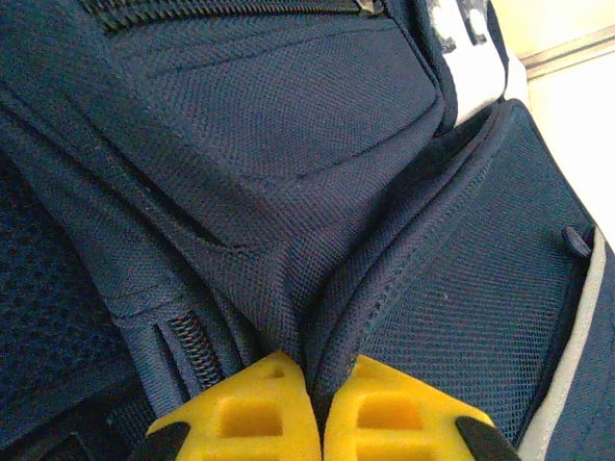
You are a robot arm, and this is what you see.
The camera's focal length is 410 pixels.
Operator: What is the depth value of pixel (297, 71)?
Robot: 10.1 cm
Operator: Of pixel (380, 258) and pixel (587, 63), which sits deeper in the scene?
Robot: pixel (587, 63)
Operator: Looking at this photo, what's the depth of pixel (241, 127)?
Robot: 8.4 cm
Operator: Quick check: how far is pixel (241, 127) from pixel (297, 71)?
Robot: 2.7 cm
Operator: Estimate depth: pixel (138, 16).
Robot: 7.4 cm
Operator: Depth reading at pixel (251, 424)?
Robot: 7.2 cm
